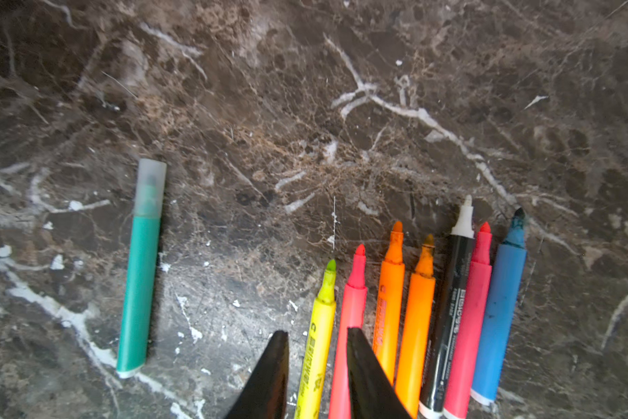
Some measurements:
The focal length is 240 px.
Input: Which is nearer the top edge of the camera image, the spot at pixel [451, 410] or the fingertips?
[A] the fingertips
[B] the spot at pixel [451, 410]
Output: A
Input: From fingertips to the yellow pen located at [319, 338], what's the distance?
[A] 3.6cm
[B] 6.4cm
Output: B
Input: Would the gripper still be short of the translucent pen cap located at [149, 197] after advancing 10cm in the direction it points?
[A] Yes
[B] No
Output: B
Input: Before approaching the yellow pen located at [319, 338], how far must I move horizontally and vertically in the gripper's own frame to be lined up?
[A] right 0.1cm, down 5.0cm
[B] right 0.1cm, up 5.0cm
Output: A
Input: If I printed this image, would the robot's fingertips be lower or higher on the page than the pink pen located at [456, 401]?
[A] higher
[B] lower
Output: A
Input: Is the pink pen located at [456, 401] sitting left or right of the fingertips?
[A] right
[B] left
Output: A
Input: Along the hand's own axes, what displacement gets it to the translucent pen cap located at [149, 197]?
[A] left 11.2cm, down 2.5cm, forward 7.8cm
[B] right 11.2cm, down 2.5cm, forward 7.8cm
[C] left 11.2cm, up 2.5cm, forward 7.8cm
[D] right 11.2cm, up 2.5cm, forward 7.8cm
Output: C
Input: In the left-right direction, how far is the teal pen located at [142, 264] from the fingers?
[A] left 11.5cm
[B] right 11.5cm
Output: A
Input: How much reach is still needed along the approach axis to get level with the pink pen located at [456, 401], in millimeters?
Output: 22mm
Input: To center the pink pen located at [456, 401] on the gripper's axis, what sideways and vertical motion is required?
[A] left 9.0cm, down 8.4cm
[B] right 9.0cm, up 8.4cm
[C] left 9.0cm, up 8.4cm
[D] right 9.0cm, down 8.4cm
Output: D
